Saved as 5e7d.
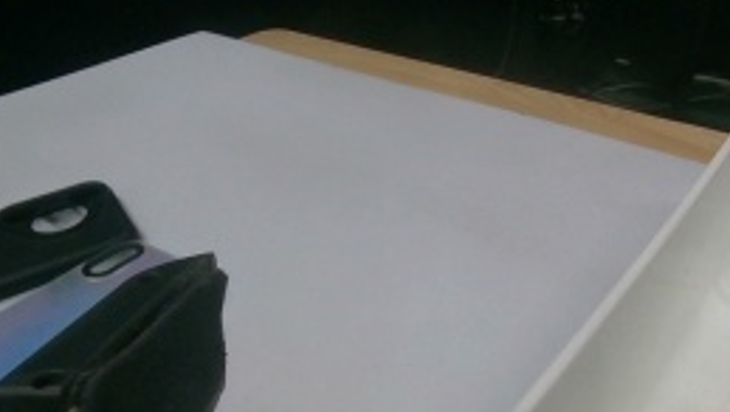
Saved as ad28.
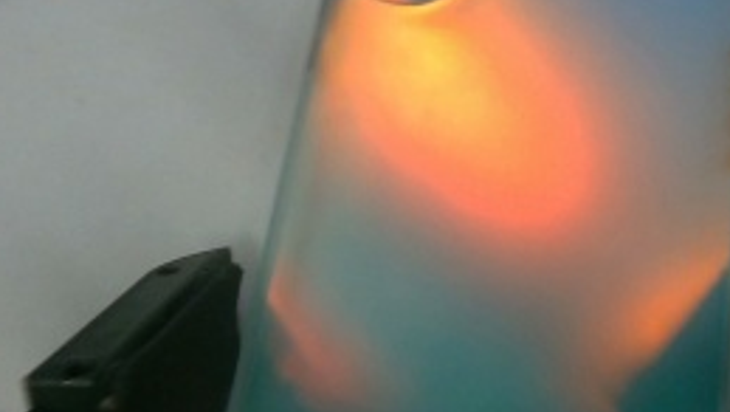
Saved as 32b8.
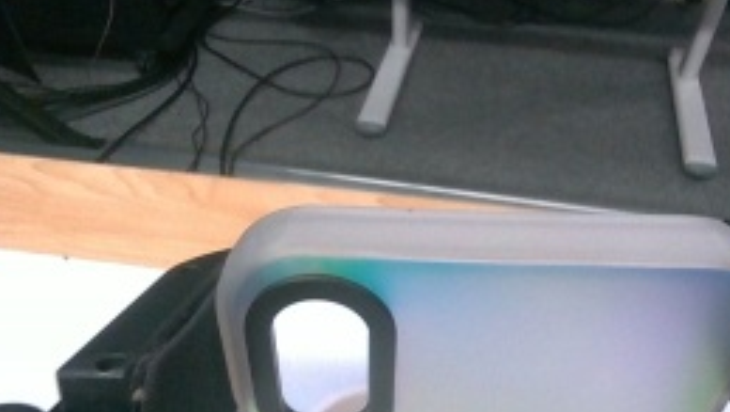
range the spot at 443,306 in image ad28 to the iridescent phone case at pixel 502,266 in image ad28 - 0.010 meters
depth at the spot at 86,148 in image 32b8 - 1.475 meters
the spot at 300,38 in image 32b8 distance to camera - 1.810 meters
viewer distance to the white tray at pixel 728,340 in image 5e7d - 0.251 meters
